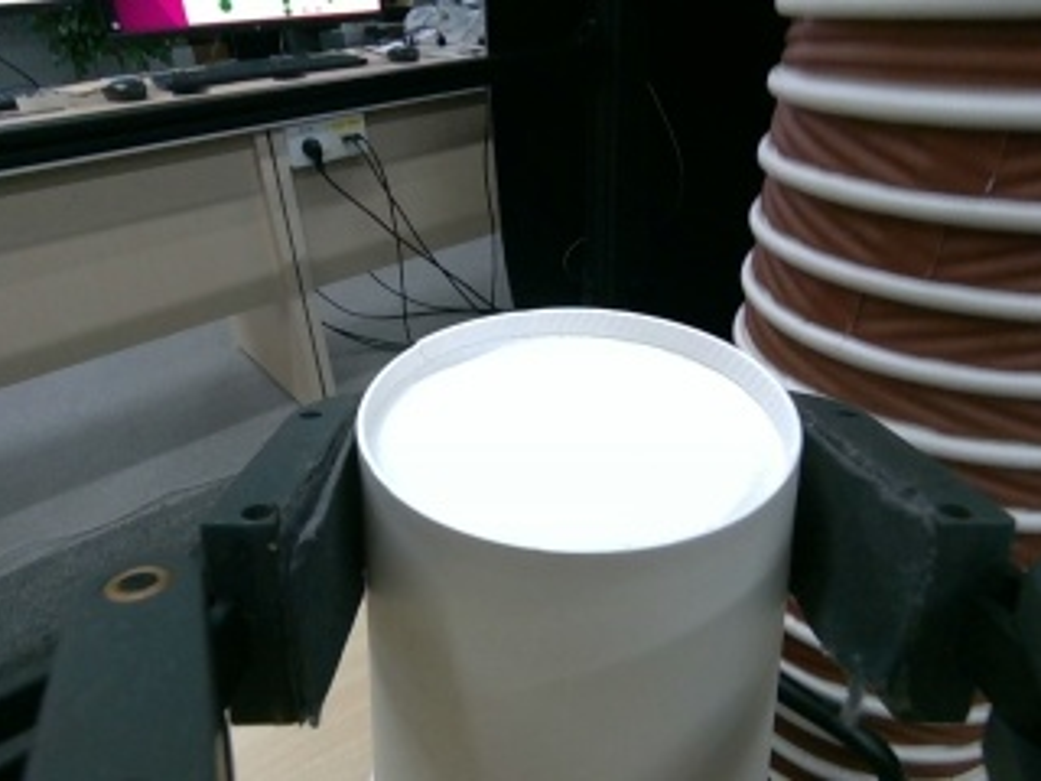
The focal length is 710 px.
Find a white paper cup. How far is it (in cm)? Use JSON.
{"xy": [577, 434], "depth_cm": 9.1}
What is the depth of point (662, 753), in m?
0.081
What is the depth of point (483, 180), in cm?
163.4
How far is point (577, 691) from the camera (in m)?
0.077
